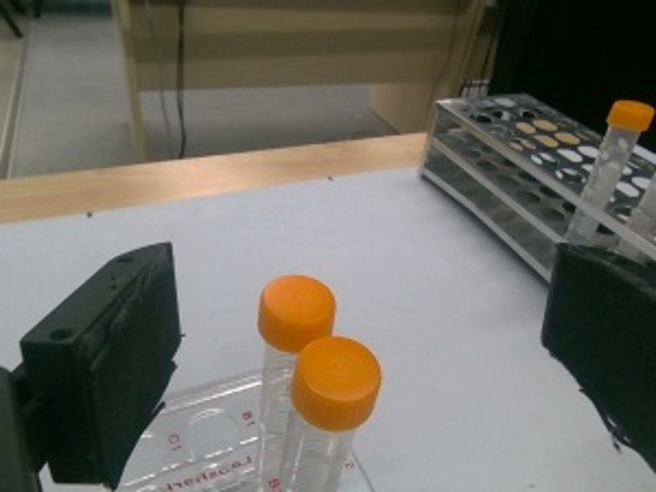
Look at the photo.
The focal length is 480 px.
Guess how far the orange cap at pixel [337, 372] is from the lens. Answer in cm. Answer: 11.1 cm.
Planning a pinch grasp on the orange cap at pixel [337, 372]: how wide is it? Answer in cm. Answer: 2.0 cm.
